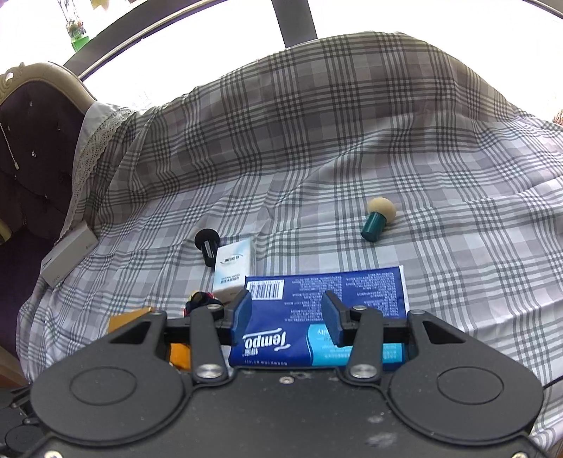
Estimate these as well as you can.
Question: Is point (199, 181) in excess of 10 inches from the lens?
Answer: Yes.

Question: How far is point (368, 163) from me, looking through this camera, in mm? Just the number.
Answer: 423

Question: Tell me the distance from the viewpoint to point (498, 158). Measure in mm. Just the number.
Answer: 345

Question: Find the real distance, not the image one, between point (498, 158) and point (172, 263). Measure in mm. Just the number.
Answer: 590

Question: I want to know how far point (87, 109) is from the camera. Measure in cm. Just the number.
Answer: 44.0

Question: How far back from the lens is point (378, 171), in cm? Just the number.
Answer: 42.0

